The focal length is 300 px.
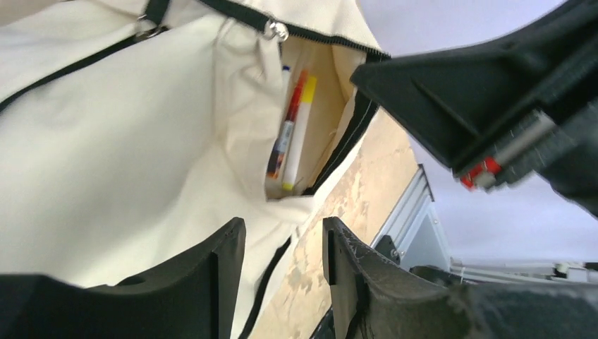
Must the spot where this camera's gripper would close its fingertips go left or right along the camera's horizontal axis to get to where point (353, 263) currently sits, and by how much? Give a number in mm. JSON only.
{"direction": "right", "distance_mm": 22}

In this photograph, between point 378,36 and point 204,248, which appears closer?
point 204,248

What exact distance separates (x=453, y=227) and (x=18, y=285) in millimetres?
795

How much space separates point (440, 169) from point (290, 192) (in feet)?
1.532

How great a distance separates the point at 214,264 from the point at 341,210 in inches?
15.82

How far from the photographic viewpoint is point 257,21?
168mm

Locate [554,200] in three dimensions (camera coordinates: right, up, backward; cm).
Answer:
(46.0, -5.2, -54.9)

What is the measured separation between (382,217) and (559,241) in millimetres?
359

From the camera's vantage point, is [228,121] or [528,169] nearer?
[528,169]

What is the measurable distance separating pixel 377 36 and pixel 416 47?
76 mm

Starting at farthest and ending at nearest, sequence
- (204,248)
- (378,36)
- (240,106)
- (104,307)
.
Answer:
(378,36) > (240,106) > (204,248) > (104,307)

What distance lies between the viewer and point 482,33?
47.3cm

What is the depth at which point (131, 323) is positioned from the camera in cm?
4.9

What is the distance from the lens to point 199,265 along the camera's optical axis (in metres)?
0.085

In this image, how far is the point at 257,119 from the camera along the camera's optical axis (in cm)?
23.3

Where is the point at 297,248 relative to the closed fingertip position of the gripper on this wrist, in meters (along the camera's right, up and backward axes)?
(0.000, -0.078, -0.263)

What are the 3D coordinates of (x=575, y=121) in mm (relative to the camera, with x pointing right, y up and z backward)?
(116, 22, -128)

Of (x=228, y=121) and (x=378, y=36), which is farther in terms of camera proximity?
(x=378, y=36)

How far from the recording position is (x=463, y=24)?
1.577 feet

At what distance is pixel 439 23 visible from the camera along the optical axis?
1.637 ft

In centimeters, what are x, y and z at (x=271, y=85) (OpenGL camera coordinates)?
(-2.2, 5.8, -20.3)

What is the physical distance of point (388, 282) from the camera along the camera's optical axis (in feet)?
0.233

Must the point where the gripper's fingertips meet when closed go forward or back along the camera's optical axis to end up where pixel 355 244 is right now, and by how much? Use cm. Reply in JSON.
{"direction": "back", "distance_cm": 4.3}

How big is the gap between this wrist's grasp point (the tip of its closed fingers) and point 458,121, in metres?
0.105

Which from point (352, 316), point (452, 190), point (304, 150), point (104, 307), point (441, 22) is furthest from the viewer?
point (452, 190)

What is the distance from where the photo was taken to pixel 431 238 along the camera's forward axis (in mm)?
683

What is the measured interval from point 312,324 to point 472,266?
514 millimetres
